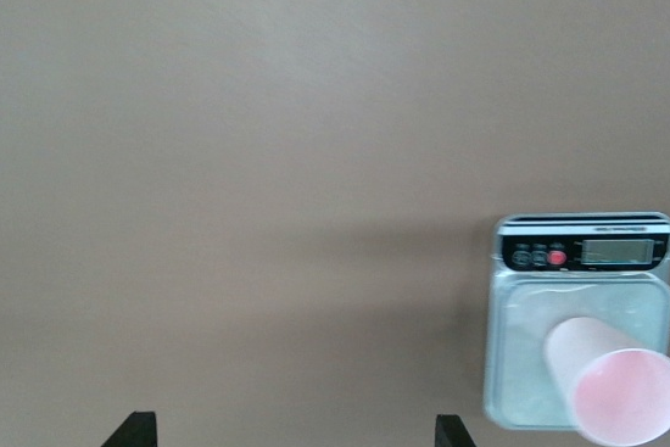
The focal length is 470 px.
1. What is the fingertip distance to the scale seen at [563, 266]? No need to be exact. Answer in a sentence.
The straight-line distance between the gripper tips and the scale is 0.32 m.
2. Distance from the jaw tips to the cup along the approach axis? No need to be exact. Answer in a sentence.
Along the gripper's pointing direction, the cup lies ahead of the fingertips by 0.15 m.
3. In the photo, does the cup appear to the left of the hand?
No
